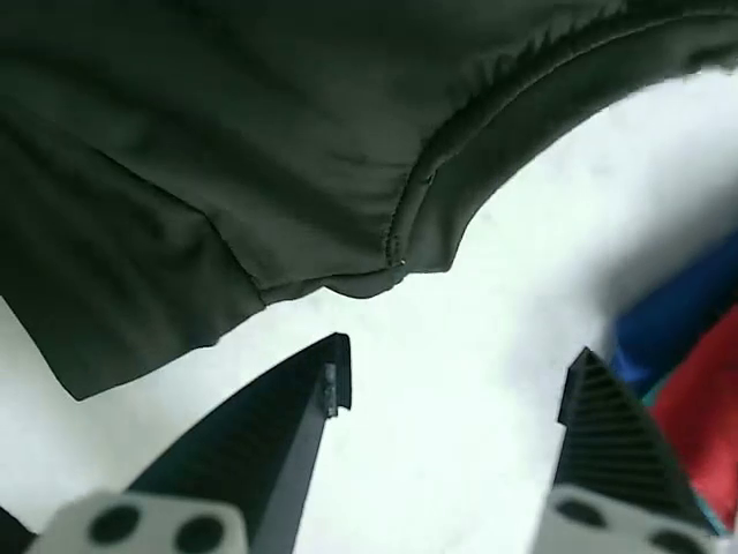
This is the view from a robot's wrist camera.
**So how far away from us is the point at 439,398 in this picture, in centimeters?**
21.1

**What is the distance between the camera and the point at 190,381, in centimeters?**
20.7

**Let me know whether the point at 389,156 is farther from the camera than 24cm.**
No.

**How much distance separates the camera from the point at 165,107, in centimeters?**
16.8

**Distance of the point at 408,176 from the lens, in centimeters?**
17.7

